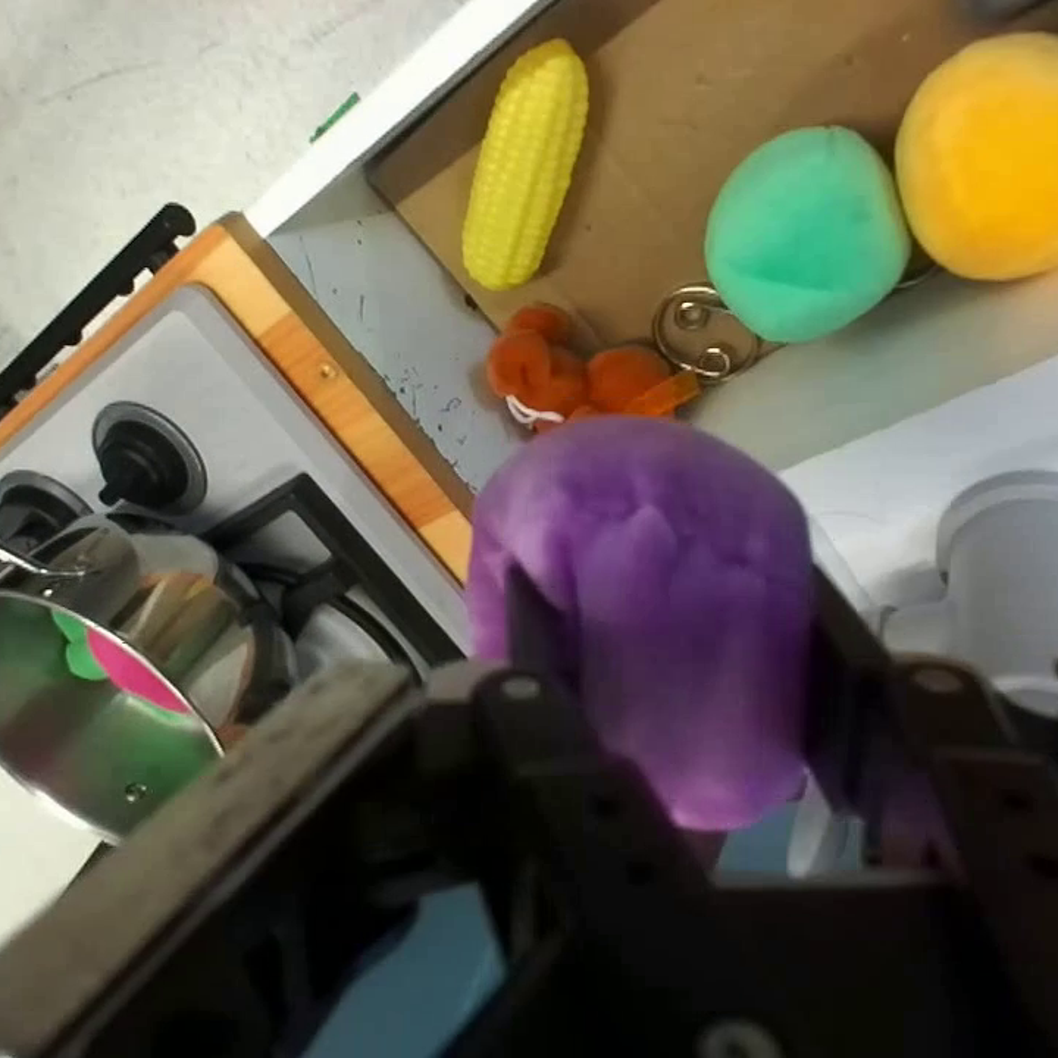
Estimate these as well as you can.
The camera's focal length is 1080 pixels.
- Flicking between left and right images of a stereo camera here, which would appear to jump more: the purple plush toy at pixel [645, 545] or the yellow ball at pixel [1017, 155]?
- The purple plush toy.
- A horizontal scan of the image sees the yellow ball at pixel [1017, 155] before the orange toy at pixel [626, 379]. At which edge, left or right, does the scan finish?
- Left.
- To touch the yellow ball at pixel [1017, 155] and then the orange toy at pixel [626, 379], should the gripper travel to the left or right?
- Left.
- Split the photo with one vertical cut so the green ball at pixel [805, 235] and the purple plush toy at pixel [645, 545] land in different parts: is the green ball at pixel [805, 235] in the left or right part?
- Right.
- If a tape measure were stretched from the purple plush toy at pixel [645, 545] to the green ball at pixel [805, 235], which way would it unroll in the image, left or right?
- Right.
